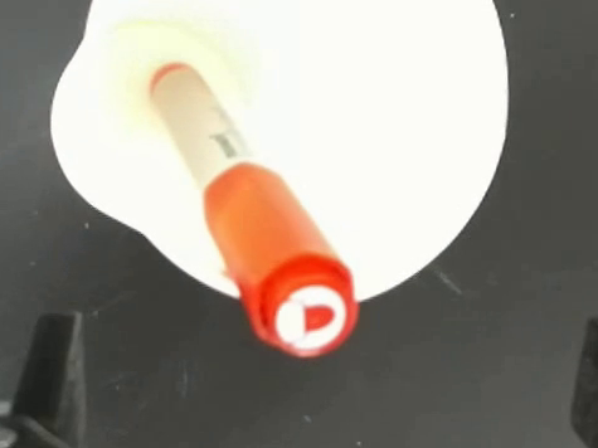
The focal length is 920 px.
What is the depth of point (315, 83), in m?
0.191
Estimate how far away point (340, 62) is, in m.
0.188
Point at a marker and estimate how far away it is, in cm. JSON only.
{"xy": [285, 267], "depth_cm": 14.9}
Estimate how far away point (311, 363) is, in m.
0.304
